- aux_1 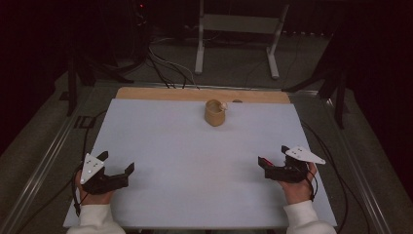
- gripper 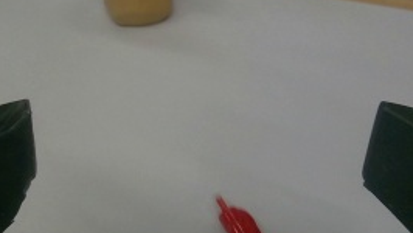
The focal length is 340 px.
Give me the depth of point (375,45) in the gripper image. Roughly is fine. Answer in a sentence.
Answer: Its depth is about 32 cm.
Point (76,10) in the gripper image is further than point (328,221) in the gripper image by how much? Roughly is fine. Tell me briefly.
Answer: 15 cm, approximately.
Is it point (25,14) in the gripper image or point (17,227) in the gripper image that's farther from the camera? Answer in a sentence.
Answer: Point (25,14) in the gripper image is the farther one.
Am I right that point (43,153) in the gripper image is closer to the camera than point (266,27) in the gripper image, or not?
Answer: Yep
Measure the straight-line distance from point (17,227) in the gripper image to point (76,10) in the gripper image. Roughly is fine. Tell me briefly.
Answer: Somewhere around 25 cm.
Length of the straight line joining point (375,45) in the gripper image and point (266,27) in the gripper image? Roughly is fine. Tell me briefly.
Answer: Close to 10 cm.
